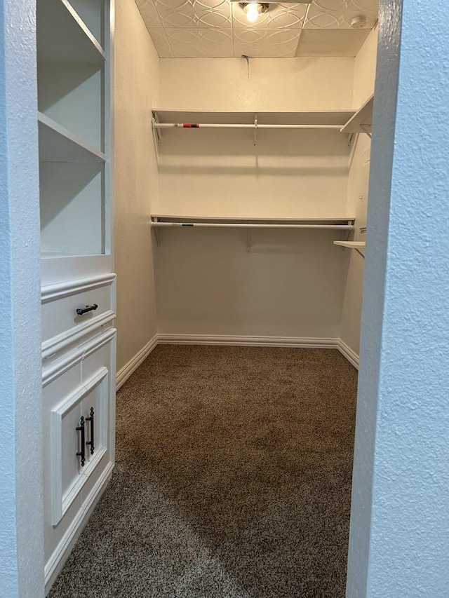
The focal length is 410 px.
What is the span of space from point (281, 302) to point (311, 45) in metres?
2.01

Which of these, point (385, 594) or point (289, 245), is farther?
point (289, 245)

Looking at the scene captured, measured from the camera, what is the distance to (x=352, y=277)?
329cm

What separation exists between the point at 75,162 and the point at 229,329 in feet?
8.08

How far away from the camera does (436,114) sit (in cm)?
59

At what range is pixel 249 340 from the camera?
363 centimetres

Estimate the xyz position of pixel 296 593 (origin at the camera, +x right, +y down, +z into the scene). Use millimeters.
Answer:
(174, 712, 993)

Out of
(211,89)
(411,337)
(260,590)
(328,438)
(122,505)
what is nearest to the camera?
(411,337)

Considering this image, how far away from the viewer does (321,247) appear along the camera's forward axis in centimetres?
351

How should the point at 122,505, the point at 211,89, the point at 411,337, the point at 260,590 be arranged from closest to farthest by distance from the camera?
the point at 411,337 < the point at 260,590 < the point at 122,505 < the point at 211,89

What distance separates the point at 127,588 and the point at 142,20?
314cm

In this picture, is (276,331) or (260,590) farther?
(276,331)

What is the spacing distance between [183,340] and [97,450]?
7.60 ft

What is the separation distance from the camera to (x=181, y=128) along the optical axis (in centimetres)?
344

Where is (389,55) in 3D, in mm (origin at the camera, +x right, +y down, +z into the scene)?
(251, -371, 624)

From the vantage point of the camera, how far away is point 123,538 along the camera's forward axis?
1.17 m

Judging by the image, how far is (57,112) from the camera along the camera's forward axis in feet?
4.45

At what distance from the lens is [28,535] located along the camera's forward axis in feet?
2.36

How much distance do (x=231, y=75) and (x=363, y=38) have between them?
3.38ft

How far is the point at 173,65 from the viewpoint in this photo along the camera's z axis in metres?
3.36

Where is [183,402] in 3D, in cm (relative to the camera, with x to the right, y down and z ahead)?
(-23, 57, 226)

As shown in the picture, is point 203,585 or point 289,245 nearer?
point 203,585

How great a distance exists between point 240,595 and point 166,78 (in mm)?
3520
